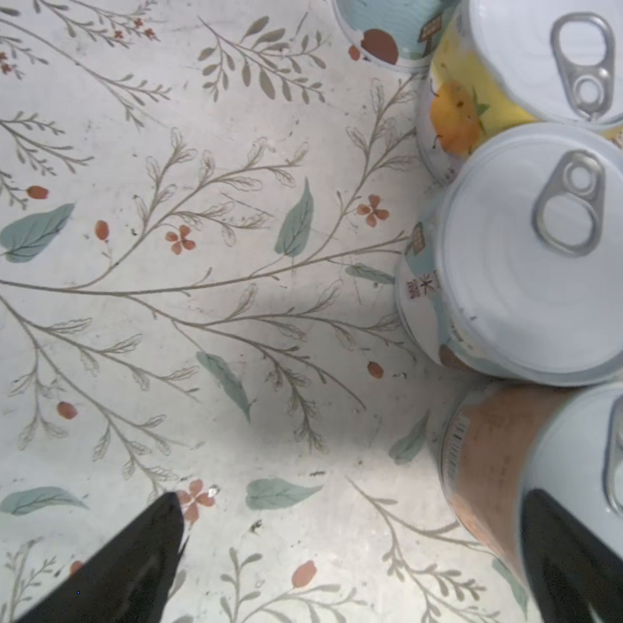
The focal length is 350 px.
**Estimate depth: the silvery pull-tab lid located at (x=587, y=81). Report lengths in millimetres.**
114 mm

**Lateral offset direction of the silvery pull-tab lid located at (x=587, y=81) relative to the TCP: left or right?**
right

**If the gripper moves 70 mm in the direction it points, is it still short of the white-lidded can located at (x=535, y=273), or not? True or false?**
false

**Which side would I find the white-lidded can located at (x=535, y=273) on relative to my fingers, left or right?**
right

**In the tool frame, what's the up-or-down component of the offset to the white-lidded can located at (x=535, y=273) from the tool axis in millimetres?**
50 mm up

